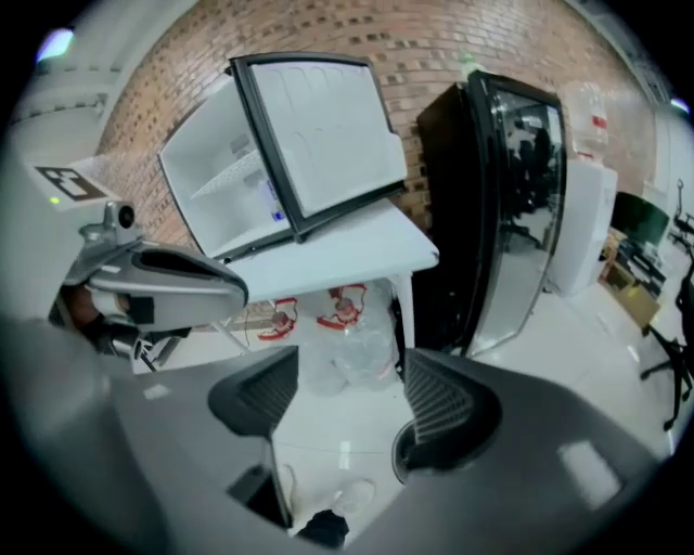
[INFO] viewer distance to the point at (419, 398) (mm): 72
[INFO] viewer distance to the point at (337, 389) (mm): 717
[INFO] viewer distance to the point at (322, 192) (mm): 349
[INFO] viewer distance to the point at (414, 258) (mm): 217
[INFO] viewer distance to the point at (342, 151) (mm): 360
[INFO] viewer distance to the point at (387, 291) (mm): 784
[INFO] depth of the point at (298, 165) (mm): 311
